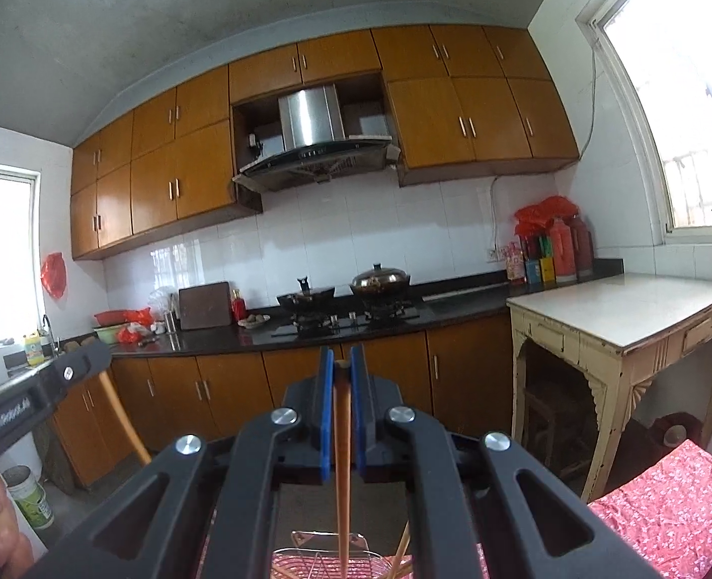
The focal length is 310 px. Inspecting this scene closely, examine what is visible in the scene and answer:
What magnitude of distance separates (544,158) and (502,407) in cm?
134.1

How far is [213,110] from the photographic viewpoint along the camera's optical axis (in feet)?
4.77

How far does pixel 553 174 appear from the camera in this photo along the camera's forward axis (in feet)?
5.59

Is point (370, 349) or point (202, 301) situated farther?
point (202, 301)

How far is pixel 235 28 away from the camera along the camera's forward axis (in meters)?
1.33

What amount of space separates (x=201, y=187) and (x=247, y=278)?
0.66 m

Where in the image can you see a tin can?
[33, 503]

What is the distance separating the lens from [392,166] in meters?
1.79

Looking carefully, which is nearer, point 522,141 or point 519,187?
point 522,141

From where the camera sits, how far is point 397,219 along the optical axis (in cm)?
181.3

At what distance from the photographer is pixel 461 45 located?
1325 mm

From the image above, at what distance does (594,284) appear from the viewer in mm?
1104

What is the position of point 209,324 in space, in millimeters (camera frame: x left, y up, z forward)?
(953, -234, 1855)

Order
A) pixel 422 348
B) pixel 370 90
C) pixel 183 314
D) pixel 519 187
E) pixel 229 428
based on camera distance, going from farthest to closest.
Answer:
pixel 183 314
pixel 519 187
pixel 370 90
pixel 229 428
pixel 422 348

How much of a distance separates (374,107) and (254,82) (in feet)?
2.54

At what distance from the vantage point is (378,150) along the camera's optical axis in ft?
4.65

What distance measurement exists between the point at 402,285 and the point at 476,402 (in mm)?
683

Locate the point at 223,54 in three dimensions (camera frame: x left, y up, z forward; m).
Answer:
(0.832, 1.502, 1.413)
